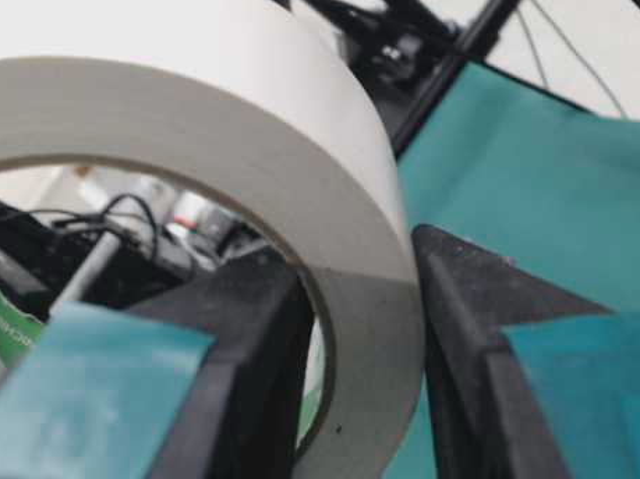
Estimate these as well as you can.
Please estimate how far the spot at pixel (636, 279) lies from the spot at pixel (612, 135). Report lengths in meters. Reply in plain English.
About 0.117 meters apart.
From the spot at pixel (587, 252), how far is the spot at pixel (299, 213) in meters? Reply in plain English.
Roughly 0.458 meters.
how far between the spot at pixel (621, 208) and the spot at pixel (445, 155)
Report lengths in meters. Reply in plain English.
0.199 meters
quick q: the spot at pixel (485, 80) farther from cam than the spot at pixel (612, 135)? (yes/no)
Yes.
Farther one, the spot at pixel (299, 213) or the spot at pixel (587, 252)? Reply in plain English.
It would be the spot at pixel (587, 252).
What's the depth of the spot at pixel (636, 279) in this frame in meters? Reply in plain English.
Roughly 0.502 meters from the viewpoint.
